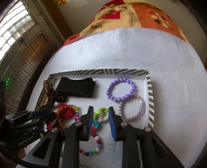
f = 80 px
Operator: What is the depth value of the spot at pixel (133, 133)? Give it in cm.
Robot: 6.2 cm
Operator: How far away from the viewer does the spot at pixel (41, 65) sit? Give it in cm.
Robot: 43.7 cm
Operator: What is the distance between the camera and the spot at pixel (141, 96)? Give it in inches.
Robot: 6.3 in
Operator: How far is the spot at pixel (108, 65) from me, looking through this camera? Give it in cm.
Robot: 22.1 cm
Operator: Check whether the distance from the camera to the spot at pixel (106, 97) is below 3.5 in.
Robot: No
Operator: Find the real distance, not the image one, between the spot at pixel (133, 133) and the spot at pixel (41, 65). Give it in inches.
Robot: 24.6 in
